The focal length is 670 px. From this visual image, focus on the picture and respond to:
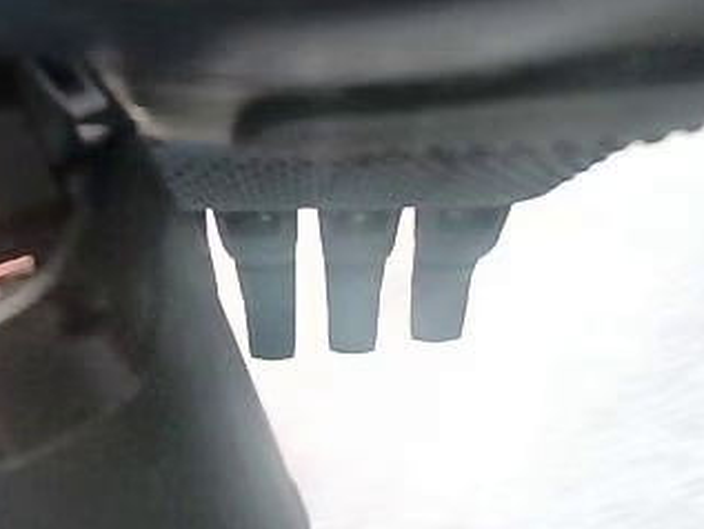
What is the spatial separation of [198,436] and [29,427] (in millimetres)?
16

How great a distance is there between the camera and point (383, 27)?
5.6cm

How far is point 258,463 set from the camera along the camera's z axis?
0.07 m

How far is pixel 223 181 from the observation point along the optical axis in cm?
7.4

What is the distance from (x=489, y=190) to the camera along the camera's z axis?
7.8 cm

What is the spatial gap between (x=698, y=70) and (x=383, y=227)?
0.05 m

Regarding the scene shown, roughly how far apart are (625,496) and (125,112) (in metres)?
0.60

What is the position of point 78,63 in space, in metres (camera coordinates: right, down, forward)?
(-0.022, -0.016, 0.055)

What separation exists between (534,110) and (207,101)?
0.03 metres

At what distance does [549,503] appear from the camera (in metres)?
0.61

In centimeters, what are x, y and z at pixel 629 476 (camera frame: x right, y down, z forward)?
(24.2, 18.5, 58.0)

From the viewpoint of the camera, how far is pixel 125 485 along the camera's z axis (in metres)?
0.06

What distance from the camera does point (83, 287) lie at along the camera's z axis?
5.6 centimetres

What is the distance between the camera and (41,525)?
0.06 meters

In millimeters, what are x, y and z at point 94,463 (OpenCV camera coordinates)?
(-23, 18, 57)

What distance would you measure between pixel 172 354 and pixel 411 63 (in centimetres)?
3.2

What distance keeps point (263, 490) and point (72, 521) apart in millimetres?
20

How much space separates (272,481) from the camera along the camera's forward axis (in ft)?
0.23
